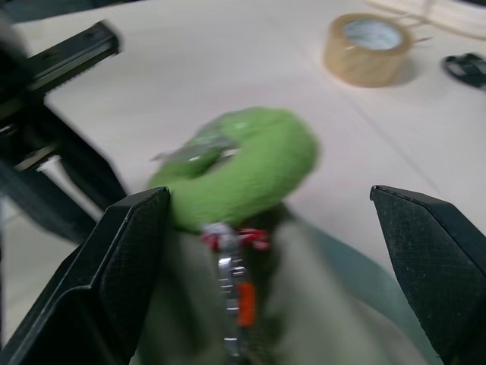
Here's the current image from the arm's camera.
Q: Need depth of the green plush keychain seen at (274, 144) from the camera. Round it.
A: approx. 0.10 meters
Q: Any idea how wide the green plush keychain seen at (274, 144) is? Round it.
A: approx. 0.05 meters
